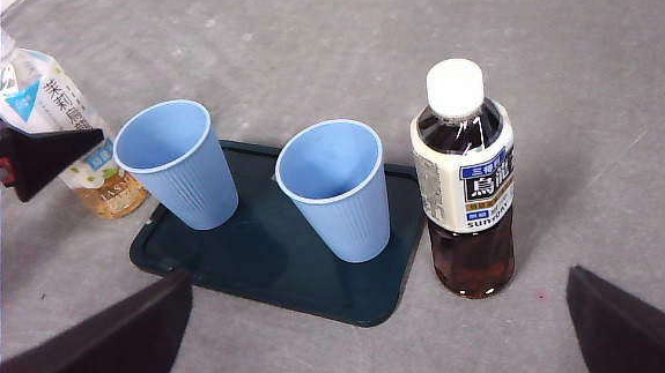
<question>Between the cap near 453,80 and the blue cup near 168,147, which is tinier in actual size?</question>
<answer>cap</answer>
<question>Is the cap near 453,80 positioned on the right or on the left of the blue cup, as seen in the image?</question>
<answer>right</answer>
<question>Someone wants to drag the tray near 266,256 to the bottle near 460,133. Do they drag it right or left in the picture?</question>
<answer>right</answer>
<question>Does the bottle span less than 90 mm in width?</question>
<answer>Yep.</answer>
